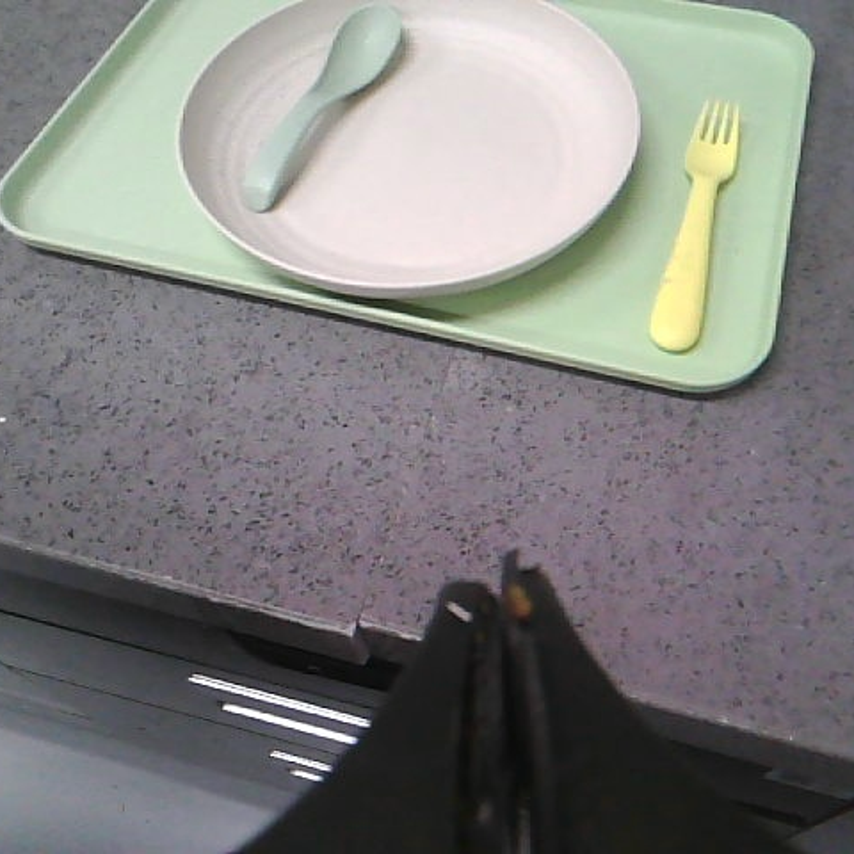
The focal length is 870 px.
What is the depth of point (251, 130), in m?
0.46
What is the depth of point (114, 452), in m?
0.36
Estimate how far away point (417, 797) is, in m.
0.07
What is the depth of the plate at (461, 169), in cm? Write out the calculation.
Real size ~ 21.8 cm
Edge pixels: (178, 149), (636, 149)
Apparent size = 636 - 178 = 458 px
Depth = focal length * real size / apparent size = 870 * 21.8 / 458 = 41.4 cm
